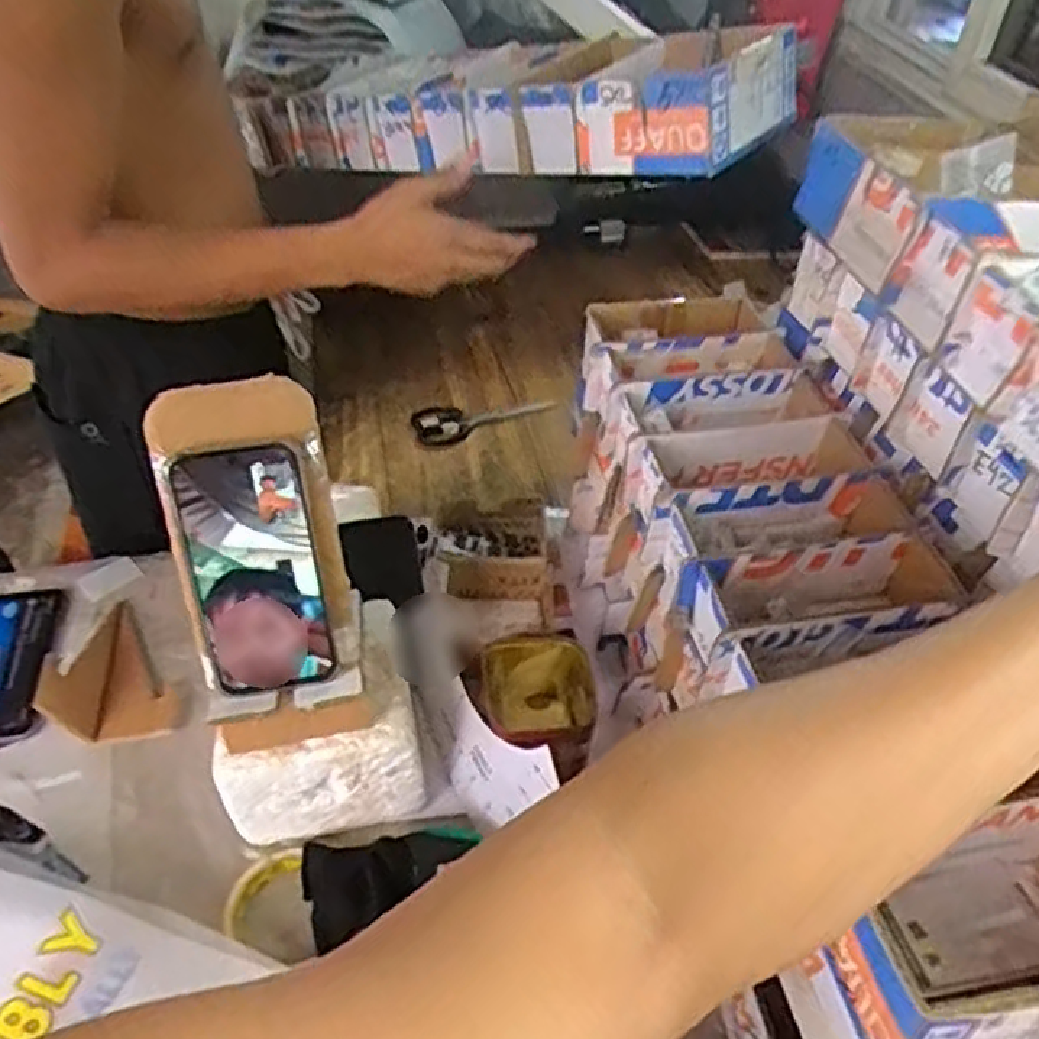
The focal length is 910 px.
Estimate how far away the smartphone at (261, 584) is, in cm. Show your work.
Edge pixels: (226, 449), (270, 691)
Physical span across the line of sight: about 15.4 cm
Span in pixels = sqrt((270 - 226)^2 + (691 - 449)^2) = 246 px
Distance = focal length * physical span / span in pixels = 910 * 15.4 / 246 = 57.0 cm
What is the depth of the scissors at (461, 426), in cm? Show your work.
Edge pixels: (412, 414), (554, 407)
Physical span across the line of sight: about 17.7 cm
Span in pixels = sqrt((554 - 412)^2 + (414 - 407)^2) = 142 px
Distance = focal length * physical span / span in pixels = 910 * 17.7 / 142 = 113.4 cm
